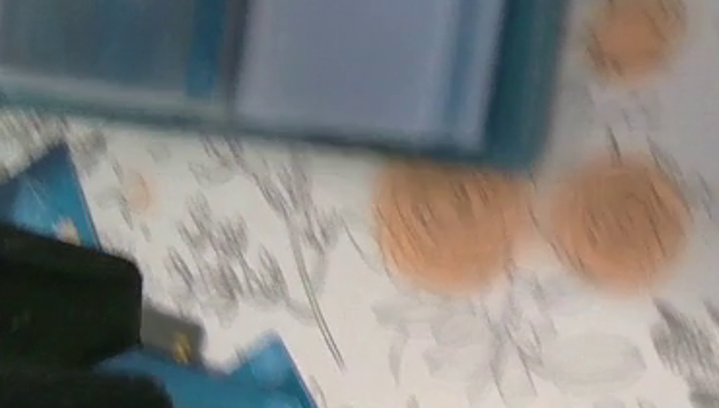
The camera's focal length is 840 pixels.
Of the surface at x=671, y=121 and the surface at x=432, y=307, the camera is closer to the surface at x=671, y=121.
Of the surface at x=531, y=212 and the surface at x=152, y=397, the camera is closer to the surface at x=152, y=397.
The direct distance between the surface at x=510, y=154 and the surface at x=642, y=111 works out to 0.029 meters.
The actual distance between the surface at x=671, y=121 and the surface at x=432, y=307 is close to 0.067 meters.
